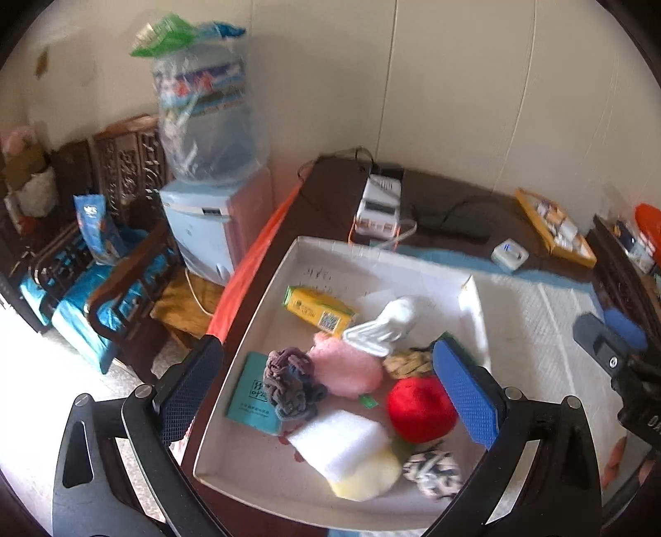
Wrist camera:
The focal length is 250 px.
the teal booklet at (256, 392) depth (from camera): 7.9 inches
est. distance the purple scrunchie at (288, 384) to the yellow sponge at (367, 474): 4.1 inches
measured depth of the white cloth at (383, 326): 8.3 inches
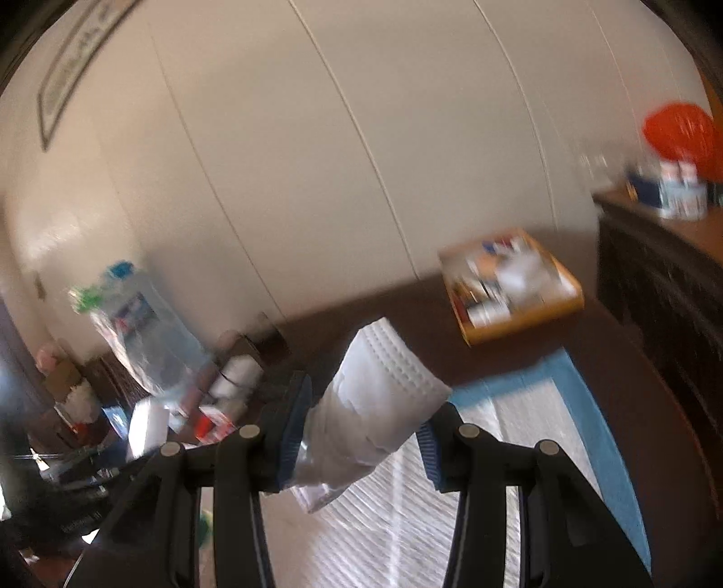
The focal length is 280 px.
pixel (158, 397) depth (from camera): 28.5 inches
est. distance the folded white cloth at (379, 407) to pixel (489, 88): 25.7 inches
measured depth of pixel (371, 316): 22.6 inches
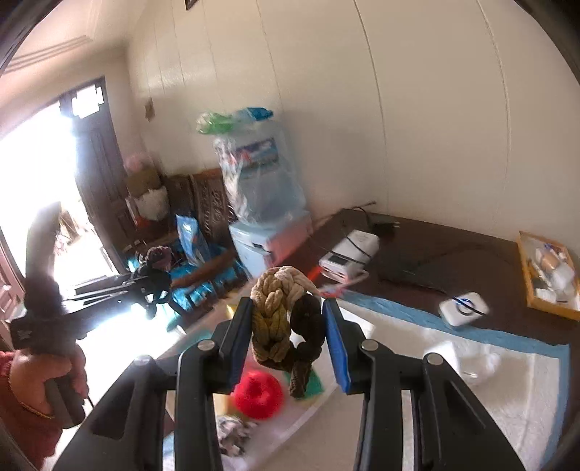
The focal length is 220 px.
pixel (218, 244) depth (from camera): 52.7 inches
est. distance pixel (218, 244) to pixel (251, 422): 47.4 inches
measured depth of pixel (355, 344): 3.1 inches
